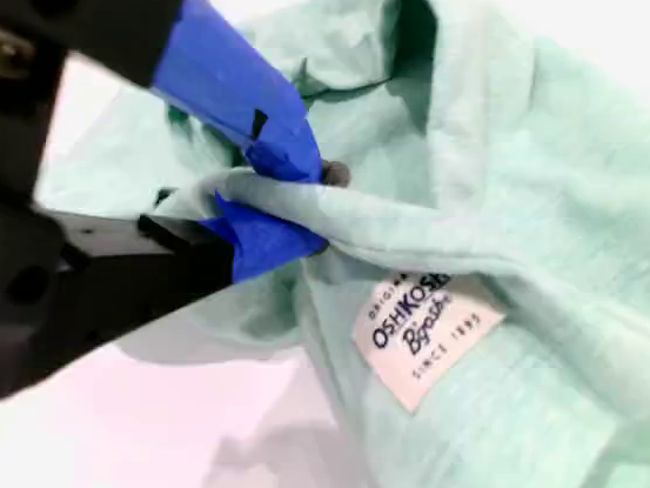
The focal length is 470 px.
From where the picture was taken, the spot at pixel (100, 367) is about 7.1 in away.
The photo places the spot at pixel (67, 456) at a depth of 6.4 in.
The scene depth at the spot at pixel (108, 361) is 7.0 in.
The depth of the spot at pixel (88, 408) is 6.7 in.
The real-world distance between the spot at pixel (67, 456) and the spot at pixel (108, 361) is approximately 1.4 in.
